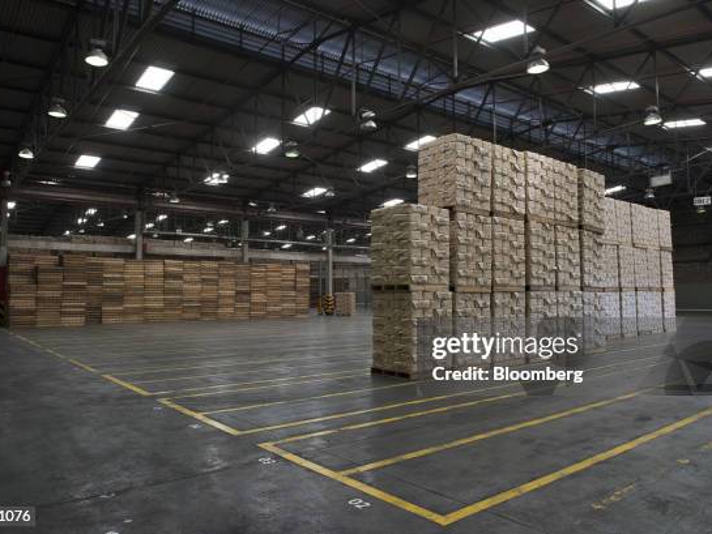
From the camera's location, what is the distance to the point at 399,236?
8.60m

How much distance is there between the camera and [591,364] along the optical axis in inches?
382

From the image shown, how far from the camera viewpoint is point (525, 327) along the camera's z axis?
9835 mm

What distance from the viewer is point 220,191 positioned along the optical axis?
90.9 ft

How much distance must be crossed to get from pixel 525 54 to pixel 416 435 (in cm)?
931

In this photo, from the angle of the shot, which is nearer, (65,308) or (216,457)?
(216,457)

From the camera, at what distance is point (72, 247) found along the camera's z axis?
24.8 meters

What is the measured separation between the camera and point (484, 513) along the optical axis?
10.7 ft

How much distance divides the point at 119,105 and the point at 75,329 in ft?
28.3

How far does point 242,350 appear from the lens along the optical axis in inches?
479

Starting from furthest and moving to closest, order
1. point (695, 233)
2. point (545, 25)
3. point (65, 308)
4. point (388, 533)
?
point (695, 233)
point (65, 308)
point (545, 25)
point (388, 533)

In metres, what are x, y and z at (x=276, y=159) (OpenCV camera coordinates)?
(-3.68, -4.94, 23.02)

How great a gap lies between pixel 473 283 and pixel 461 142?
2549 millimetres

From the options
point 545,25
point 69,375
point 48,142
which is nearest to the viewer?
point 69,375

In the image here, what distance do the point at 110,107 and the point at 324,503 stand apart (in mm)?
16511

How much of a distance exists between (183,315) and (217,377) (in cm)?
1681

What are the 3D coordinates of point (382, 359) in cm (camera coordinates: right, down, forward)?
(45, 162, 875)

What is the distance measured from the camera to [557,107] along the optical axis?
720 inches

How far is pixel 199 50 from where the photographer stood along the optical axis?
13307 millimetres

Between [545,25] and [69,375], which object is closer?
[69,375]

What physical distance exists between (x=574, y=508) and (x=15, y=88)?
17.6m

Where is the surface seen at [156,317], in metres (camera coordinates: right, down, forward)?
(-9.34, 2.38, 23.17)

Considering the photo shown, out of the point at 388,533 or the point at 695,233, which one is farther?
the point at 695,233
